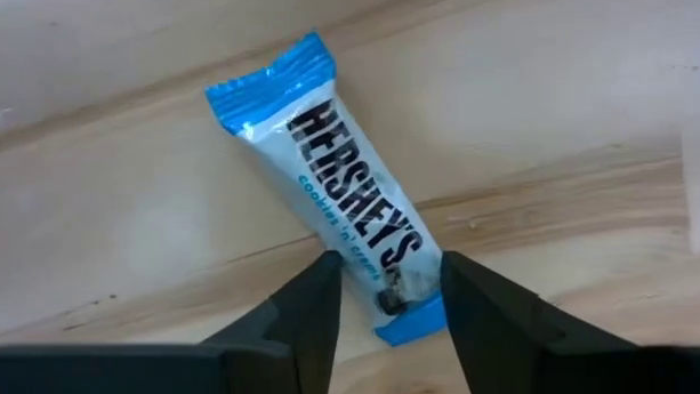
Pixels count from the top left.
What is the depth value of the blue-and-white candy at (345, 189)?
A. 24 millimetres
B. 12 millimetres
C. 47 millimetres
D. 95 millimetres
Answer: D
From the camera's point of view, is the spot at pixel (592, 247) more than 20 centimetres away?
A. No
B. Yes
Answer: A
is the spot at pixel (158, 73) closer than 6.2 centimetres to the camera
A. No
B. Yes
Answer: A
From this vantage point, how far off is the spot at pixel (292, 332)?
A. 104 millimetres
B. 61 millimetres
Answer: B
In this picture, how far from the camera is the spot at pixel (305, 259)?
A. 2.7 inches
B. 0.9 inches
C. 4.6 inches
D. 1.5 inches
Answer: C
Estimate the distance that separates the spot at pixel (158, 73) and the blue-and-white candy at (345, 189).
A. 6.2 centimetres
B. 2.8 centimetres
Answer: A
